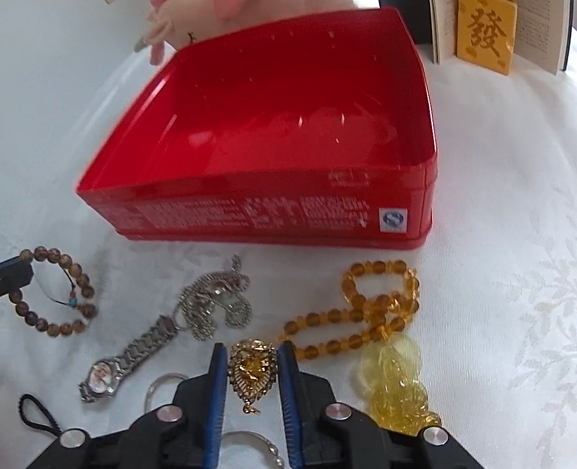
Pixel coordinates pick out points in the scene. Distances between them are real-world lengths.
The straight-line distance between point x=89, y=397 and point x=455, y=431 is 24.0 centimetres.
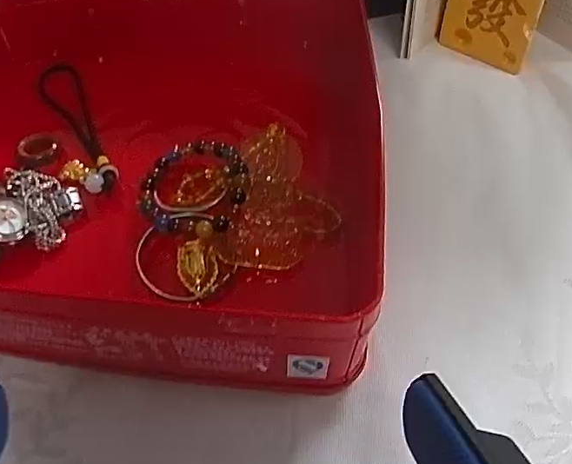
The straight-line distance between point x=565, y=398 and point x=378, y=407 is 8.8 centimetres.
